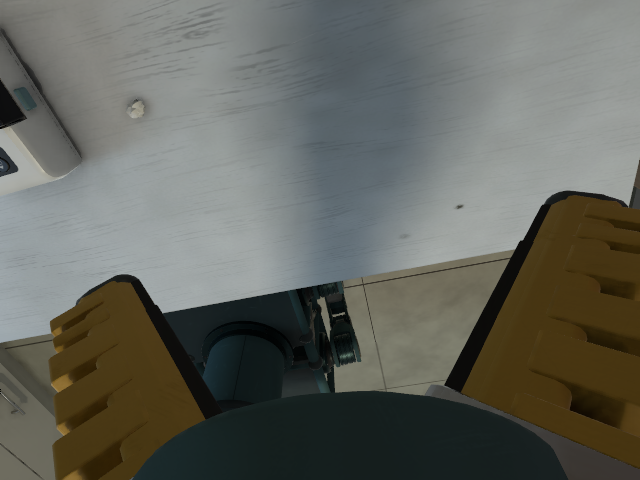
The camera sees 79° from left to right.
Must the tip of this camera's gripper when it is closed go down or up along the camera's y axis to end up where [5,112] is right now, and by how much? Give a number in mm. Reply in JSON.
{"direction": "up", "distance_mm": 101}

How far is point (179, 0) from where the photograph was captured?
0.28 m

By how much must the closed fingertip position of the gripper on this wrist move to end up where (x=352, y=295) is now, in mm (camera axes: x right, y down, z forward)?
(113, 190, 1298)

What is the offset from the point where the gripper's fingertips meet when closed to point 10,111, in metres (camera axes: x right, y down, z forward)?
(-0.226, -0.103, 0.161)

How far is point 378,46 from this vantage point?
11.76 inches

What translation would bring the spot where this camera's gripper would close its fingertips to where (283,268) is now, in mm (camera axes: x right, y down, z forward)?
(-44, 19, 295)

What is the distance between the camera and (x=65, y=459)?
0.07 m

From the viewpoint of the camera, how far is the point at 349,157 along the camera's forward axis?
1.137ft

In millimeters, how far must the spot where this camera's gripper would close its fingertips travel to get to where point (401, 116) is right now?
247

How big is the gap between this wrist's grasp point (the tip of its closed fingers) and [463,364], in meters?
0.06

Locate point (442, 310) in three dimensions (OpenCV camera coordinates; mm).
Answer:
(459, 264, 1459)

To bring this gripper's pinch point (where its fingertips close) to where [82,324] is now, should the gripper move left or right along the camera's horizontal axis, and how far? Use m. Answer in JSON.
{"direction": "left", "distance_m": 0.064}

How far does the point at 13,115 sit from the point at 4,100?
0.01 metres

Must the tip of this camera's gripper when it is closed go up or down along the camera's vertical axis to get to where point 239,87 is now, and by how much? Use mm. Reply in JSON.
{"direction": "up", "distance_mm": 134}

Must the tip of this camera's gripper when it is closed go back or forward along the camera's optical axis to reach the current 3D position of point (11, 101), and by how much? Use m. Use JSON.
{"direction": "forward", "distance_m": 0.164}

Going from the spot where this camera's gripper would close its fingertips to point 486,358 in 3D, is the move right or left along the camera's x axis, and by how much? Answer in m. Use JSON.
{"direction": "right", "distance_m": 0.023}

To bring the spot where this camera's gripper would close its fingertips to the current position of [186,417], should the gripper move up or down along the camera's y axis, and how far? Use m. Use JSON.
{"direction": "down", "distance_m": 0.020}

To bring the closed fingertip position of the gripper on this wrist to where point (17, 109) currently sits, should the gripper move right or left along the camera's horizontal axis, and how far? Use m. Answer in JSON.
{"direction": "left", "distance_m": 0.226}

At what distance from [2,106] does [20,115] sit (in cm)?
1.4

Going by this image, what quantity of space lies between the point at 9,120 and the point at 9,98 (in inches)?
0.71
